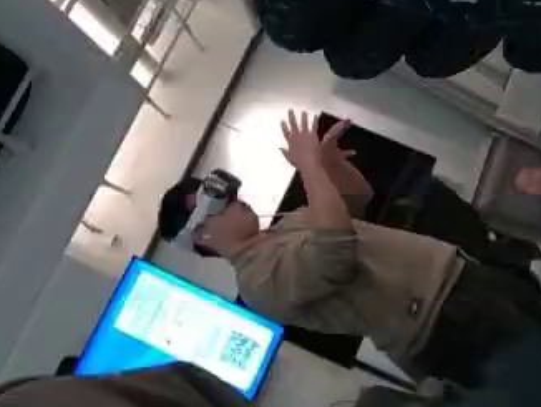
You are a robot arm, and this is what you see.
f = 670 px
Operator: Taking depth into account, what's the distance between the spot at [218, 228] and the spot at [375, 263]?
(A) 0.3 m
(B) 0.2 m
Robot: A
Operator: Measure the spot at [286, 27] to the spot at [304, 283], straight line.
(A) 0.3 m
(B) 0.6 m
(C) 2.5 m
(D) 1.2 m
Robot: D
